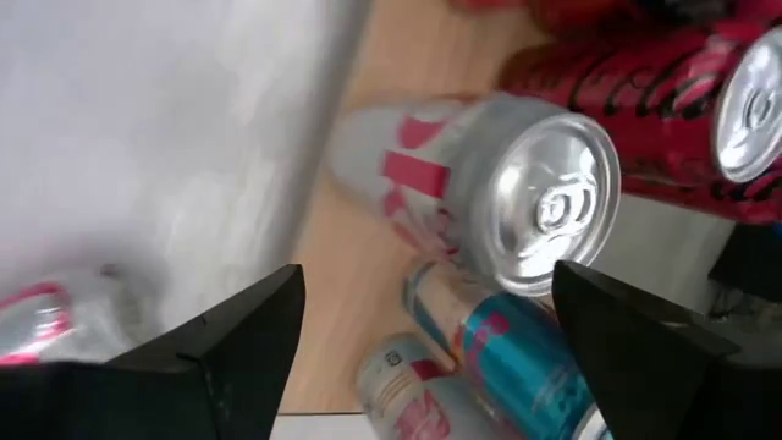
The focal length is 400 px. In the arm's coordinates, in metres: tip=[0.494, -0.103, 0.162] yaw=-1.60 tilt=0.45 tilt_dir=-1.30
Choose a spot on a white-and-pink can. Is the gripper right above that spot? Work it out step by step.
White-and-pink can: pixel (490, 183)
Spot straight below the gripper: (319, 207)
Error right in the image ≈ 0.015 m
Error up in the image ≈ 0.027 m
Image right, in the arm's axes = (cos(yaw), sin(yaw)) = (cos(-1.60), sin(-1.60)) = (-0.029, -1.000)
Image up, in the arm's axes = (-sin(yaw), cos(yaw)) = (1.000, -0.029)
Move = error right × image right + error up × image up = 0.015 × (-0.029, -1.000) + 0.027 × (1.000, -0.029) = (0.027, -0.016) m
Goal = tip + move = (0.494, -0.103) + (0.027, -0.016) = (0.521, -0.119) m
Distance to move = √(0.027² + (-0.016)²) = 0.031 m
Lined up (within 0.02 m)? 0.031 ≥ 0.02, so no
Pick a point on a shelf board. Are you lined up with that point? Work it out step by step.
Shelf board: pixel (336, 269)
Spot straight below the gripper: (319, 207)
Error right in the image ≈ 0.009 m
Error up in the image ≈ -0.037 m
Image right, in the arm's axes = (cos(yaw), sin(yaw)) = (cos(-1.60), sin(-1.60)) = (-0.029, -1.000)
Image up, in the arm's axes = (-sin(yaw), cos(yaw)) = (1.000, -0.029)
Move = error right × image right + error up × image up = 0.009 × (-0.029, -1.000) + (-0.037) × (1.000, -0.029) = (-0.037, -0.008) m
Goal = tip + move = (0.494, -0.103) + (-0.037, -0.008) = (0.457, -0.111) m
Distance to move = √((-0.037)² + (-0.008)²) = 0.038 m
Lined up (within 0.02 m)? 0.038 ≥ 0.02, so no
